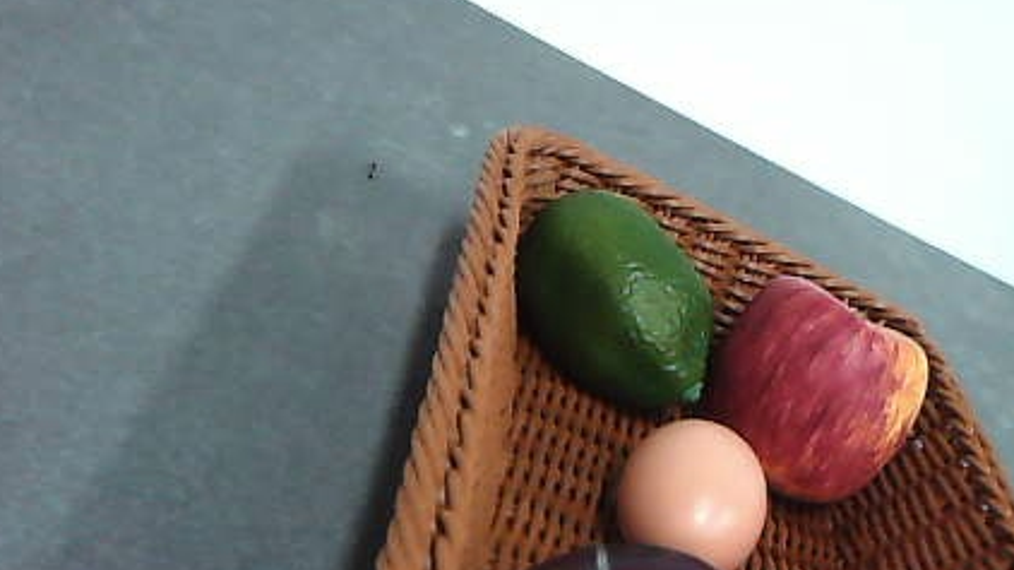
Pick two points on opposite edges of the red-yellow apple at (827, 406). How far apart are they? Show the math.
Physical span ≈ 7.0 cm
Edges: (719, 344), (900, 448)
Apparent span = √((900 - 719)² + (448 - 344)²) = 209 px
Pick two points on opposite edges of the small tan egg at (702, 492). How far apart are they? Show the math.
Physical span ≈ 4.3 cm
Edges: (625, 464), (767, 516)
Apparent span = √((767 - 625)² + (516 - 464)²) = 151 px
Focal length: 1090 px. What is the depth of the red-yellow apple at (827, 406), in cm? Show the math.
Depth = focal length × physical span / apparent span = 1090 × 7.0 / 209 = 36.5 cm
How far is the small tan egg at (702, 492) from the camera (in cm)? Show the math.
Depth = focal length × physical span / apparent span = 1090 × 4.3 / 151 = 31.0 cm
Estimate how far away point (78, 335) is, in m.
0.297
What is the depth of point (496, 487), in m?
0.310
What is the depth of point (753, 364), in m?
0.361
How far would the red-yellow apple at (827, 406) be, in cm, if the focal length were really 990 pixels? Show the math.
Depth = focal length × physical span / apparent span = 990 × 7.0 / 209 = 33.2 cm
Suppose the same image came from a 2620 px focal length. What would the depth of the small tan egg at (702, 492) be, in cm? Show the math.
Depth = focal length × physical span / apparent span = 2620 × 4.3 / 151 = 74.6 cm
